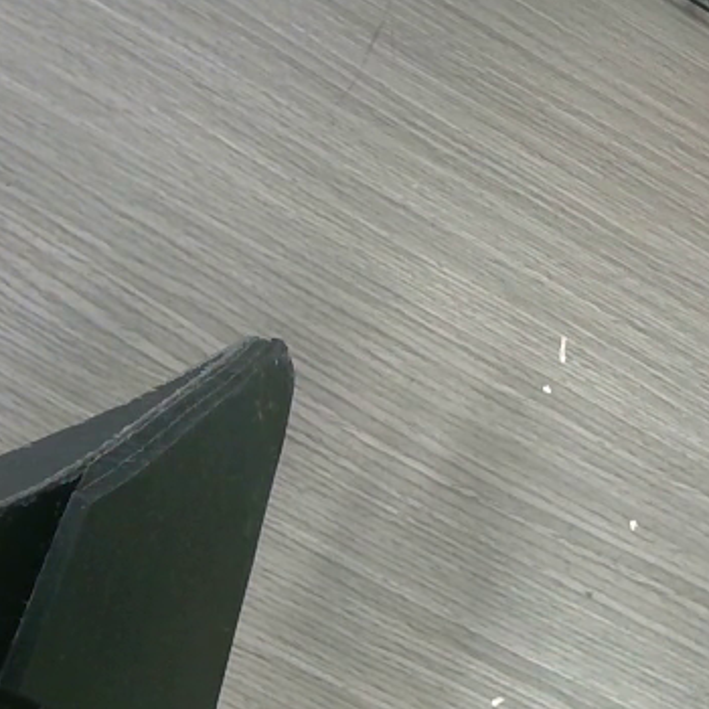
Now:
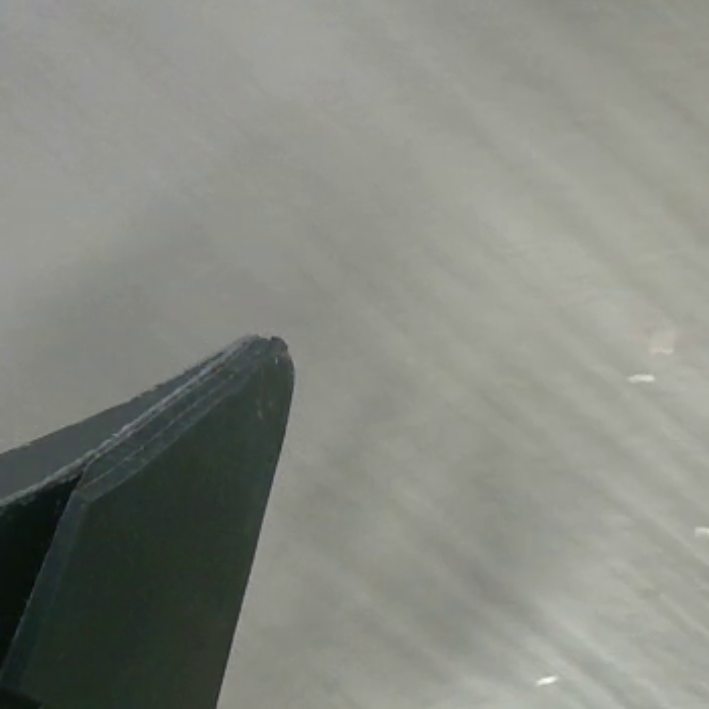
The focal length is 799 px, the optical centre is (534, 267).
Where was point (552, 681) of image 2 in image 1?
[500, 702]
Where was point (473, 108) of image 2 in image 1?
[336, 159]
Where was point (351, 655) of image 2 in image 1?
out of view
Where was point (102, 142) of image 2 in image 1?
out of view
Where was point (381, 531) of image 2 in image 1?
[304, 589]
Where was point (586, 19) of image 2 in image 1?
[437, 53]
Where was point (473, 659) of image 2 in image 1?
[416, 697]
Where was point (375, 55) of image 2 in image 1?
[230, 126]
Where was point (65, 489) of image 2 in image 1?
on the gripper
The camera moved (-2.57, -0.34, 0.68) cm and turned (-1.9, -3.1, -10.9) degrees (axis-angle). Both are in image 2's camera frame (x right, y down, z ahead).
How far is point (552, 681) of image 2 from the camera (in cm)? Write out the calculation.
In image 1: (500, 702)
Lens distortion: small
Without the rotation = (500, 702) rotated by (1.9, 3.1, 10.9) degrees = (466, 657)
Shift in x = 466 − 552 = -86 px
Pixels from centre = 466 − 534 = -68 px
Depth = (focal length × move right − pixels from centre × move ahead) / shift = (799 × (-2.57) − (-68) × 0.68) / (-86) = (-2053.43 − (-46.24)) / (-86) = -2007.19 / (-86) = 23.3 cm
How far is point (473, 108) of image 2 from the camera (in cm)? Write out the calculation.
In image 1: (336, 159)
Lens distortion: small
Without the rotation = (336, 159) rotated by (1.9, 3.1, 10.9) degrees = (406, 102)
Shift in x = 406 − 473 = -67 px
Pixels from centre = 406 − 534 = -128 px
Depth = (focal length × move right − pixels from centre × move ahead) / shift = (799 × (-2.57) − (-128) × 0.68) / (-67) = (-2053.43 − (-87.04)) / (-67) = -1966.39 / (-67) = 29.3 cm
